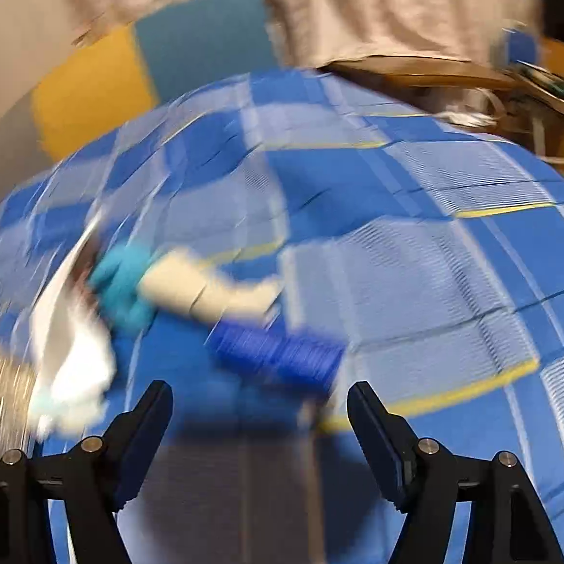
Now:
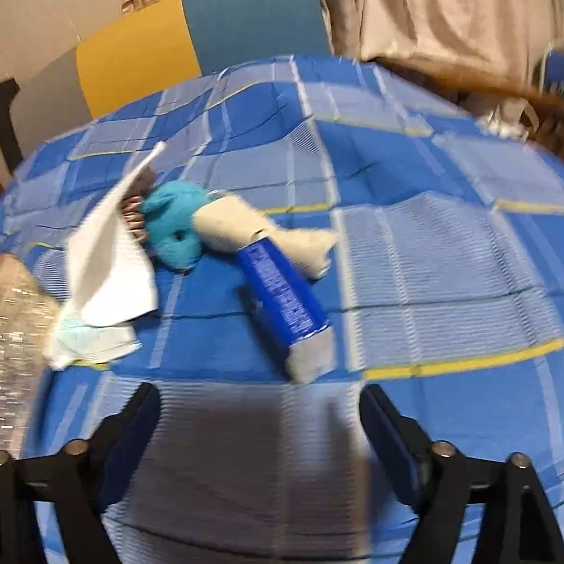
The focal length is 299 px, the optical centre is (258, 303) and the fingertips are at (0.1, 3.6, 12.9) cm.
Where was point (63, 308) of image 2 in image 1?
[36, 379]
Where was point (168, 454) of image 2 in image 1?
[144, 509]
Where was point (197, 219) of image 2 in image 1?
[143, 284]
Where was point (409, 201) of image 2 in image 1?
[361, 230]
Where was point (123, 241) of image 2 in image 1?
[79, 311]
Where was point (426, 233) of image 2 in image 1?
[379, 263]
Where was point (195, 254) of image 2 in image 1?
[148, 316]
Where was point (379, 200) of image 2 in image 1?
[330, 232]
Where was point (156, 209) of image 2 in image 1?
[104, 280]
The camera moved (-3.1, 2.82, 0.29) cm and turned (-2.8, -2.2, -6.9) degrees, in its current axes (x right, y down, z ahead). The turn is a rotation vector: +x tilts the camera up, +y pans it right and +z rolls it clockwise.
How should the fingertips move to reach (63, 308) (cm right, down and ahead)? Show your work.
In image 1: (36, 379)
Lens distortion: too large to triangulate
Depth by eye ≈ 22.2 cm
Right of the camera ≈ -17.1 cm
Down from the camera ≈ 0.4 cm
Offset = (right, down, depth) − fingertips = (-17.1, 0.4, 22.2) − (0.1, 3.6, 12.9) = (-17.2, -3.2, 9.3) cm
Would the fingertips close on that exact spot? no
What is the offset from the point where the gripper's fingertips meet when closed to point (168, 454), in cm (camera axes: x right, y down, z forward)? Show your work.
In image 1: (144, 509)
Lens distortion: too large to triangulate
Depth by eye ≈ 16.4 cm
Right of the camera ≈ -5.7 cm
Down from the camera ≈ 9.4 cm
Offset = (right, down, depth) − fingertips = (-5.7, 9.4, 16.4) − (0.1, 3.6, 12.9) = (-5.8, 5.8, 3.5) cm
Would the fingertips close on that exact spot? no
